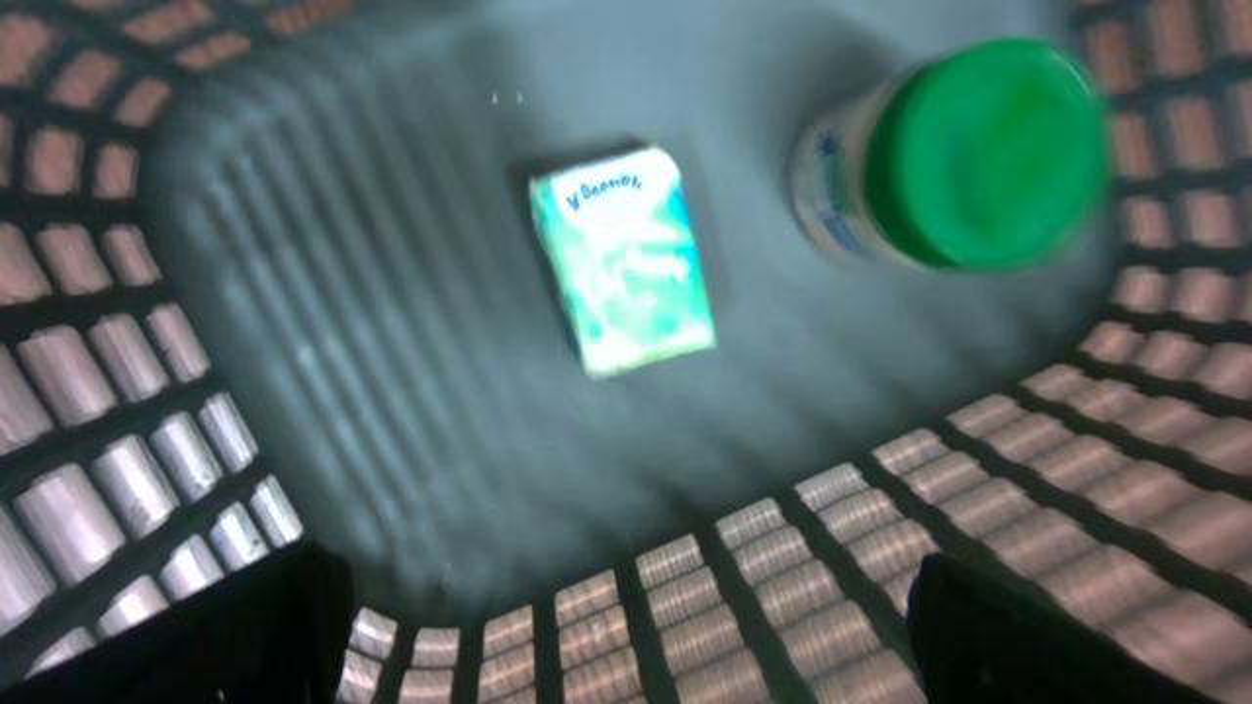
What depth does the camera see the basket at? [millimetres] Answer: 214 millimetres
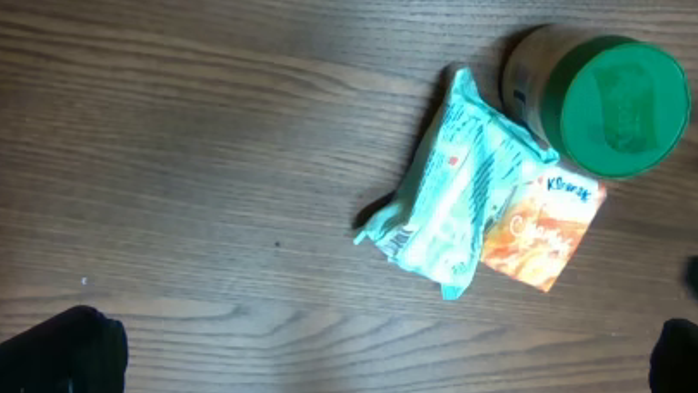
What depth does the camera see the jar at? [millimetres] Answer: 254 millimetres
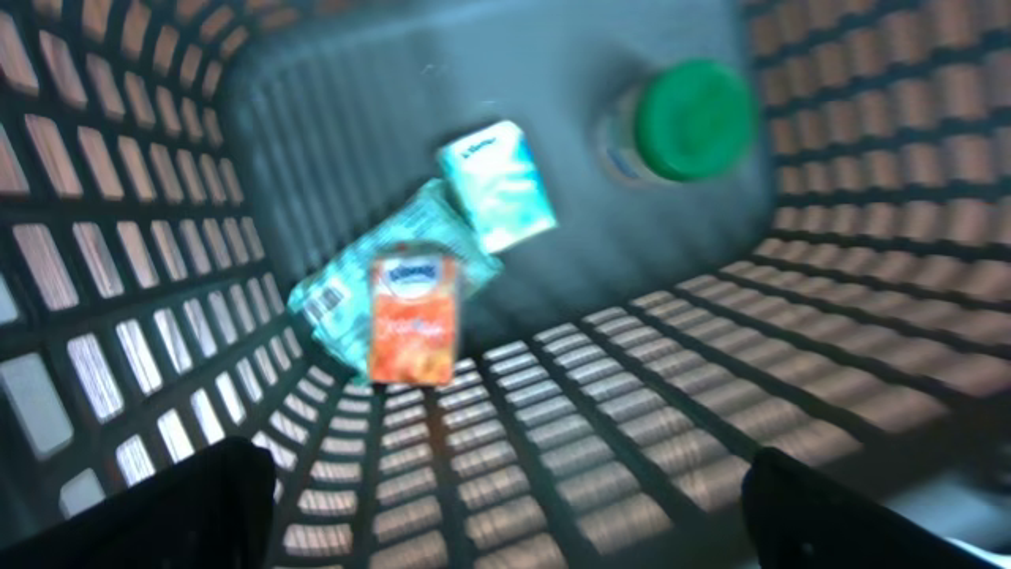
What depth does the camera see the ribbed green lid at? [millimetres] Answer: 286 millimetres
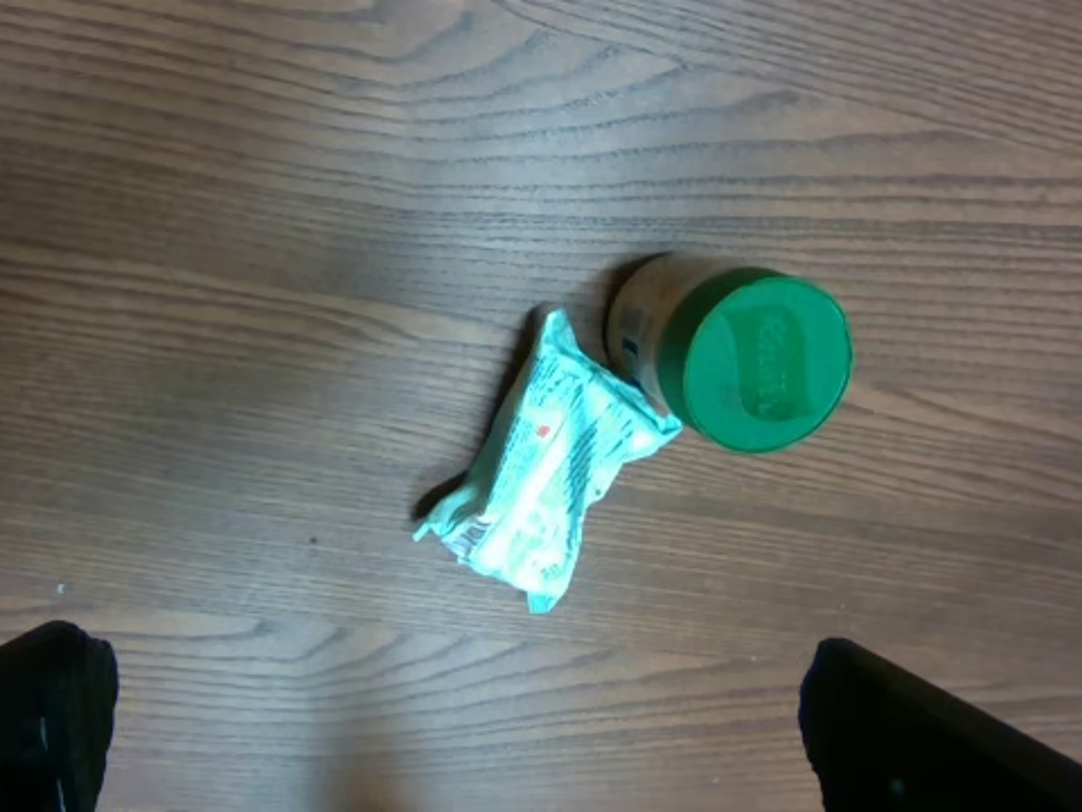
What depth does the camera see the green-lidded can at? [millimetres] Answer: 254 millimetres
